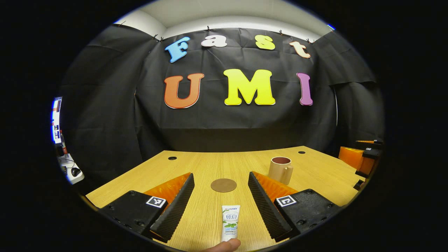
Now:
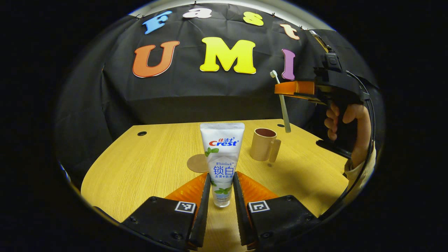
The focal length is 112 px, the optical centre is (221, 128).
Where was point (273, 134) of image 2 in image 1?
[287, 161]
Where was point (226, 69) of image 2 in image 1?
[248, 102]
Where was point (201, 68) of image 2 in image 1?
[226, 102]
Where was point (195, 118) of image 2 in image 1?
[221, 148]
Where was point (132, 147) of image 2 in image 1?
[162, 168]
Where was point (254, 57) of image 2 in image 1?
[272, 87]
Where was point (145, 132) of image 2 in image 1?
[175, 157]
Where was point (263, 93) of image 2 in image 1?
[283, 123]
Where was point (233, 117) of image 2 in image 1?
[256, 146]
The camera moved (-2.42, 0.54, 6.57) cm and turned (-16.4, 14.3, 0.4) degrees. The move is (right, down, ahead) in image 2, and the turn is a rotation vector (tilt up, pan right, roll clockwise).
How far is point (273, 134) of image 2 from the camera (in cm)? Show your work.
Match in image 1: (287, 161)
Lens distortion: too large to triangulate
Depth ≈ 32.6 cm
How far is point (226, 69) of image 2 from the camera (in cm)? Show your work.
Match in image 1: (248, 102)
Lens distortion: too large to triangulate
Depth ≈ 57.4 cm
